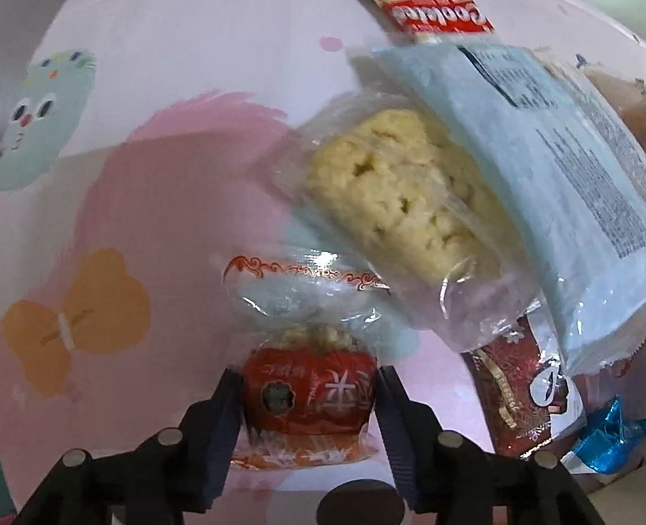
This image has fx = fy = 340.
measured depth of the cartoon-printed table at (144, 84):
6 inches
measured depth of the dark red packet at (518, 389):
5 inches
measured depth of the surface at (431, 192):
4 inches
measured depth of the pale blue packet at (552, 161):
4 inches
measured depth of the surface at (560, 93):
4 inches
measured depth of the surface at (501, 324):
5 inches
